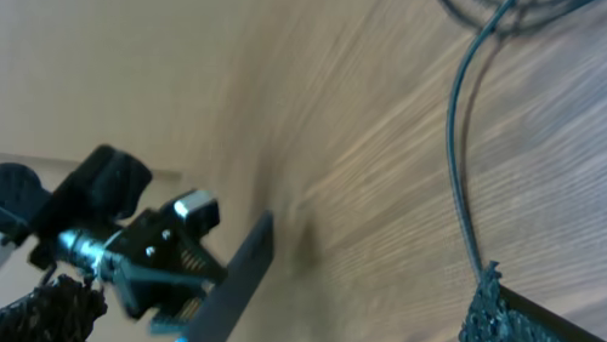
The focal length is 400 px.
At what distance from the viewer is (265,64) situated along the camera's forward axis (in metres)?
0.573

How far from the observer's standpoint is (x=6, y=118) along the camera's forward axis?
818 mm

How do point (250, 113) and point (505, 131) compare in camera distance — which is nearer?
point (505, 131)

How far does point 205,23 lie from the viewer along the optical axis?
680 millimetres

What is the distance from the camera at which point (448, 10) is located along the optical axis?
271 millimetres

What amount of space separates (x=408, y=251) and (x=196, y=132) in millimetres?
743

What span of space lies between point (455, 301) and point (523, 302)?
7.30 inches

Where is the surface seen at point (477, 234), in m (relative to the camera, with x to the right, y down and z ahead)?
(0.103, 0.038, 0.241)

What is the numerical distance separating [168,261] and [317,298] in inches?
5.88

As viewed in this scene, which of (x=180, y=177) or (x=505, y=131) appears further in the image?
(x=180, y=177)

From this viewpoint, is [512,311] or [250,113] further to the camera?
[250,113]

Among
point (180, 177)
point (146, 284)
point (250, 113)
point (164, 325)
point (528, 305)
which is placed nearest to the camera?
point (528, 305)

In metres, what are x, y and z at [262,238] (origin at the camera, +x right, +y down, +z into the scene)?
(-0.043, 0.070, 0.416)

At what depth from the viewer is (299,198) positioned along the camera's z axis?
0.442 metres

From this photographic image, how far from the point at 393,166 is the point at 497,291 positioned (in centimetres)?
22.6

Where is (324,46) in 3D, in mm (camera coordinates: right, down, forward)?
(23, -134, 422)

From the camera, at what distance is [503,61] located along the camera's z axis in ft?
0.766

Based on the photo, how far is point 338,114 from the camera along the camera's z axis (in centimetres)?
38.8

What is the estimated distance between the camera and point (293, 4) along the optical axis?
0.503 m

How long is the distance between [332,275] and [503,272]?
0.175 m

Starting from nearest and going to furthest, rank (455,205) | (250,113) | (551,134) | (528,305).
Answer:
1. (528,305)
2. (551,134)
3. (455,205)
4. (250,113)

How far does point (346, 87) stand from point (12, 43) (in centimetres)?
63.5

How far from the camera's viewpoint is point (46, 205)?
1.192ft
